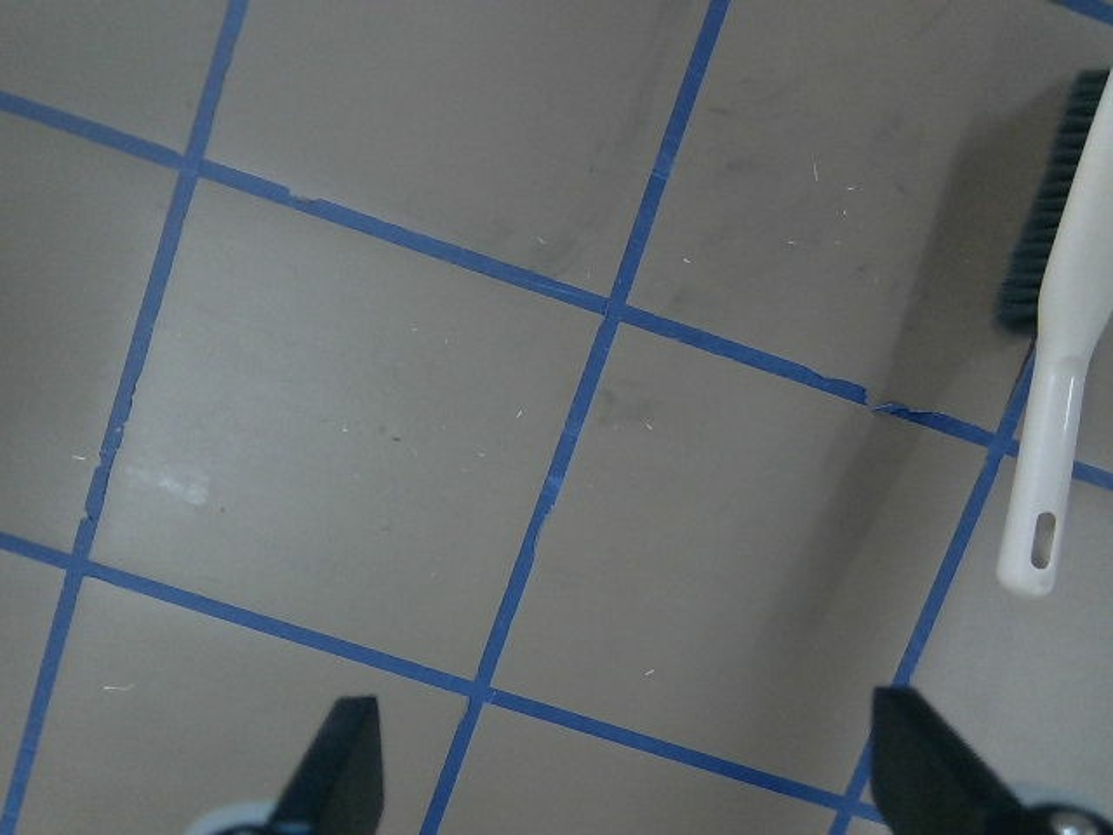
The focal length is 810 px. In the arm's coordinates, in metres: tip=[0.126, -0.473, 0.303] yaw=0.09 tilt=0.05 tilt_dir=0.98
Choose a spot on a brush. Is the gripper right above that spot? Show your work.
Brush: at (1056, 287)
Spot straight below the gripper: (570, 484)
Offset right in the picture ≈ 0.242 m
Offset up in the picture ≈ 0.101 m
Picture right, in the arm's axes = (cos(yaw), sin(yaw)) = (cos(0.09), sin(0.09)) = (0.996, 0.090)
Picture up, in the arm's axes = (-sin(yaw), cos(yaw)) = (-0.090, 0.996)
Move = offset right · picture right + offset up · picture up = 0.242 · (0.996, 0.090) + 0.101 · (-0.090, 0.996) = (0.232, 0.122) m
New position = tip + move = (0.126, -0.473) + (0.232, 0.122) = (0.358, -0.351) m
Length of the move = √(0.232² + 0.122²) = 0.262 m
Lined up (within 0.02 m)? 0.262 ≥ 0.02, so no
